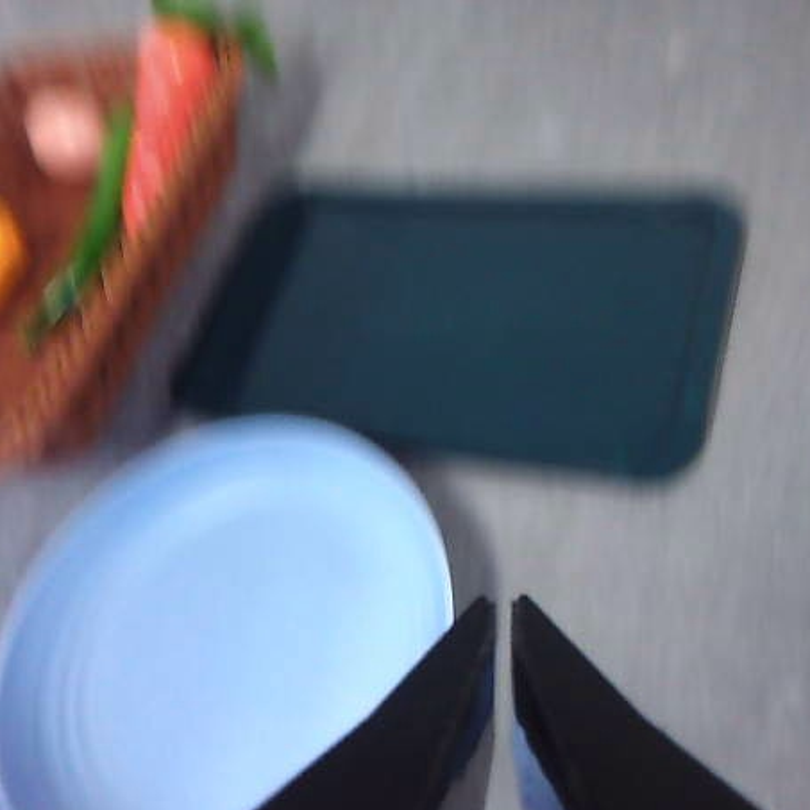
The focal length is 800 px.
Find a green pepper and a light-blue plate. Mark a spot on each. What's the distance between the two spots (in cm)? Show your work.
Green pepper: at (65, 290), depth ≈ 44.6 cm
Light-blue plate: at (244, 590), depth ≈ 35.4 cm
Difference in the image plane ≈ 19.4 cm
Depth difference = 44.6 − 35.4 = 9.2 cm
Distance = √(difference in the image plane² + depth difference²) = √(19.4² + 9.2²) = 21.5 cm
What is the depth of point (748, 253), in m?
0.373
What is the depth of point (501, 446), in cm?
35.3
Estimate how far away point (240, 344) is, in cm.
42.0
